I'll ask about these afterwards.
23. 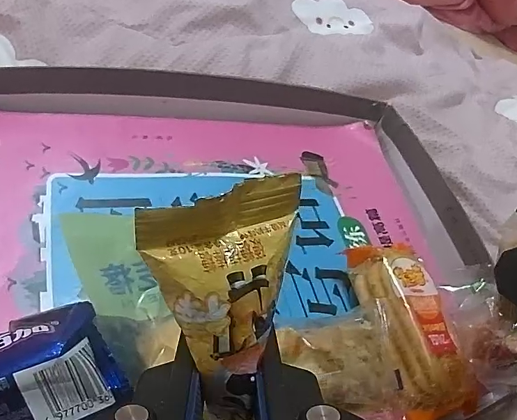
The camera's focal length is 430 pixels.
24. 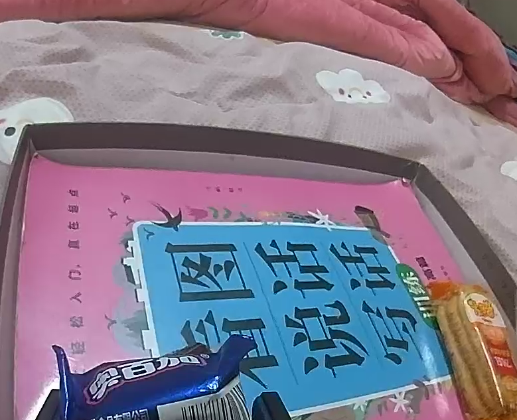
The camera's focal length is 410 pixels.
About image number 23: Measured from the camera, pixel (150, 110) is 0.252 m away.
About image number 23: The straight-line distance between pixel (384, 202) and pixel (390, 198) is 0.009 m.
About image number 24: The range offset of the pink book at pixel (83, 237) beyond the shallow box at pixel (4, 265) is 0.049 m.
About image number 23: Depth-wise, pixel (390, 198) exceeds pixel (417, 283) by 0.073 m.
